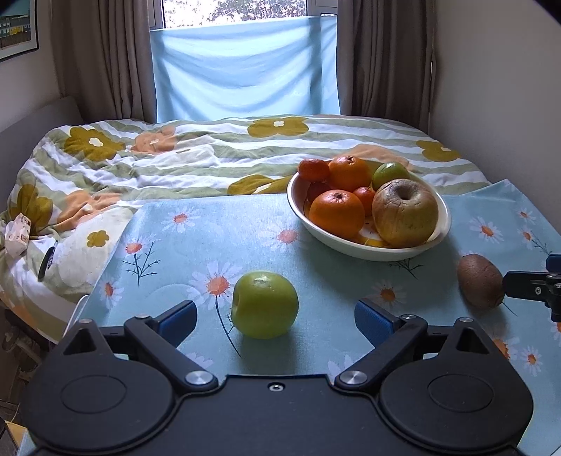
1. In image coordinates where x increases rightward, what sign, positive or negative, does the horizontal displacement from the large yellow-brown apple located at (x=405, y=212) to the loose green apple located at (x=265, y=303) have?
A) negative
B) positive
A
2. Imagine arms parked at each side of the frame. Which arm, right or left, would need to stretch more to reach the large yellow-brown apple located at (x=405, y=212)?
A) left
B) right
A
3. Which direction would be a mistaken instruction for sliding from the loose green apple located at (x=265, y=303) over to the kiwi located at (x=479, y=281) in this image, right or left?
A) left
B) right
A
